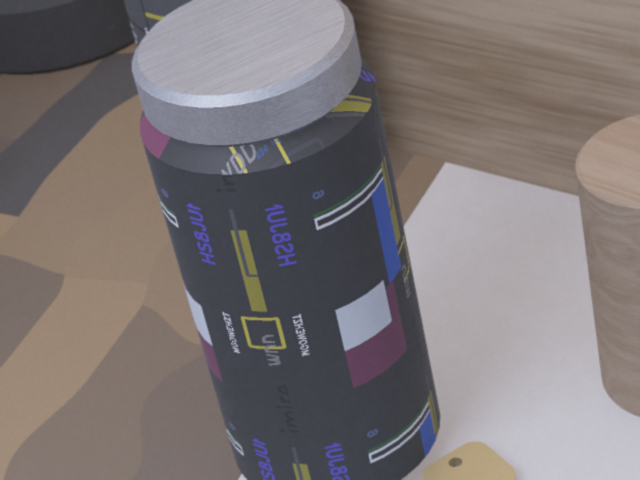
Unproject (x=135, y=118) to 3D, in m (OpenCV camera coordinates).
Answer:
(-0.071, -0.047, 0.712)

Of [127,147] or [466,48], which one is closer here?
[466,48]

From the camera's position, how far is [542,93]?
1.977 ft

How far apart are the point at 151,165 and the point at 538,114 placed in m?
0.180

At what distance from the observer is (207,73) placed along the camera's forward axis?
452 mm

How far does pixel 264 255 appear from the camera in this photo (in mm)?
466

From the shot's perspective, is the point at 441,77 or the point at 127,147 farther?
the point at 127,147

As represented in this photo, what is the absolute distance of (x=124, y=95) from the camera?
727 millimetres

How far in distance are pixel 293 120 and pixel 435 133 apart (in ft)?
0.666

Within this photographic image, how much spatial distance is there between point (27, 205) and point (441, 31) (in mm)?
170

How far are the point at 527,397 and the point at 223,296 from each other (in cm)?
11.4

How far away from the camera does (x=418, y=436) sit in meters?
0.520

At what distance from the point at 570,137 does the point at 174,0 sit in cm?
13.7

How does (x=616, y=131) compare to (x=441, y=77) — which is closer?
(x=616, y=131)

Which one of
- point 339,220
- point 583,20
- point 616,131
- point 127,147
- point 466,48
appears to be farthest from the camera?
point 127,147

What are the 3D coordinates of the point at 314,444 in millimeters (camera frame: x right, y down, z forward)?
(-1, 56, 505)

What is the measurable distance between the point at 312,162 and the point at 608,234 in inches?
3.58

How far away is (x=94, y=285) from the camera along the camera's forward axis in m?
0.631

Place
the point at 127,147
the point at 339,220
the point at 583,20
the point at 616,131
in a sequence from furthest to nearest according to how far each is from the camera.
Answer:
1. the point at 127,147
2. the point at 583,20
3. the point at 616,131
4. the point at 339,220

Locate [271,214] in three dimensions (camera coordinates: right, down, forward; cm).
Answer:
(-1.2, -0.6, 45.8)

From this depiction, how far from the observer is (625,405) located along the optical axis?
532 mm

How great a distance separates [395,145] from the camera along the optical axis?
66.2 centimetres

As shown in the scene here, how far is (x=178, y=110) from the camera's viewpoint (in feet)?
1.470
